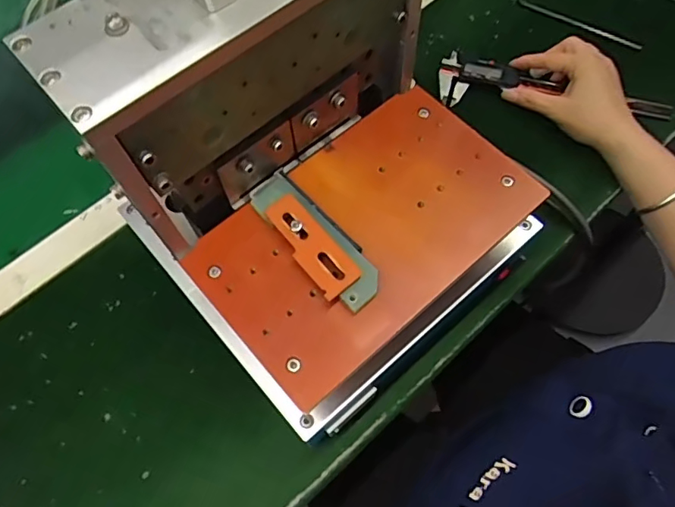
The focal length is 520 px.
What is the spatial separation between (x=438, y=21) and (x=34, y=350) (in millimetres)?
527

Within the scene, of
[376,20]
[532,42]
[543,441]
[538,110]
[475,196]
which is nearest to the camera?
[543,441]

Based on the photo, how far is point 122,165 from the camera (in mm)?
269

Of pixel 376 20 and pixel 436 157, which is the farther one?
pixel 436 157

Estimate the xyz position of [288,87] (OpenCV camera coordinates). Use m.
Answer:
(-0.030, -0.101, 0.320)

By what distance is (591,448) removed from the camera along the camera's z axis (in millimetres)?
247

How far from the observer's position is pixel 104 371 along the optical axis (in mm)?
440

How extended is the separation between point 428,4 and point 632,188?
0.994 ft

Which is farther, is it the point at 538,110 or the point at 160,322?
the point at 538,110

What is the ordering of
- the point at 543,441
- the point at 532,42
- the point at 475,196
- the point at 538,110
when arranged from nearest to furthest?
the point at 543,441 → the point at 475,196 → the point at 538,110 → the point at 532,42

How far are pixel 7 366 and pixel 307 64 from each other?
362mm

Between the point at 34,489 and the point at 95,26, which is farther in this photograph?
the point at 34,489

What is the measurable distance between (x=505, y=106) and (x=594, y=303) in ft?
2.436

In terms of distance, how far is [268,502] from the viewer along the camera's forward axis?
1.298ft

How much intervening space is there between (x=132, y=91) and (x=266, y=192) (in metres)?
0.133

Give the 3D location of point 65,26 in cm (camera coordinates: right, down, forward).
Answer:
(-13.7, -11.4, 26.5)

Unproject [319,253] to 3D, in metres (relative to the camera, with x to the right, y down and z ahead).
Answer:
(-0.012, 0.000, 0.342)

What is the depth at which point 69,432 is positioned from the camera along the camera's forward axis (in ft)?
1.377

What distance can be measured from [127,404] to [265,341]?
17.2cm

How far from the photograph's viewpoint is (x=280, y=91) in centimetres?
31.7

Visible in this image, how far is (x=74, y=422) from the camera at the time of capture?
1.387ft

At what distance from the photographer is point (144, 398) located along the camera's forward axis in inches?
16.93

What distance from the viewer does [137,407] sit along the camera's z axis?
0.427 m
